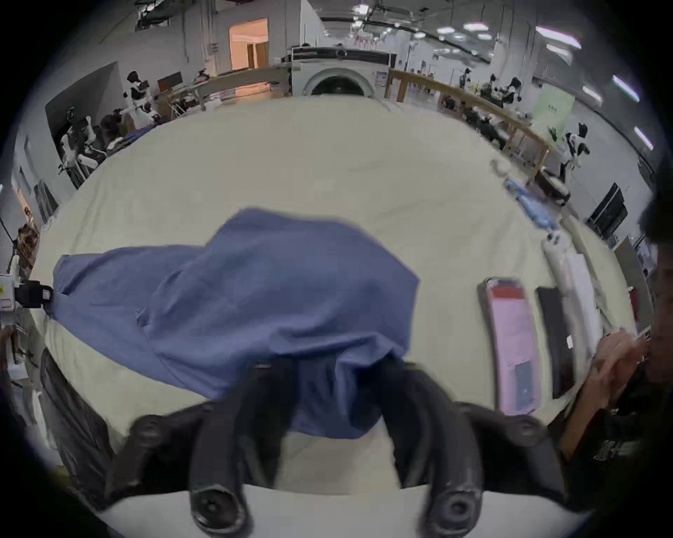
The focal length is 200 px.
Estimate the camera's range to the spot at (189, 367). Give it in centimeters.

14.8

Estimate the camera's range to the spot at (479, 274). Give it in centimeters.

20.0

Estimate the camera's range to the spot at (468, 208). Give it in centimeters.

26.3

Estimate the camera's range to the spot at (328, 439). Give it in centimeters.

11.5

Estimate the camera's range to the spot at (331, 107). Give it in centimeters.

51.0

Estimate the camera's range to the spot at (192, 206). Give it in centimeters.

22.6

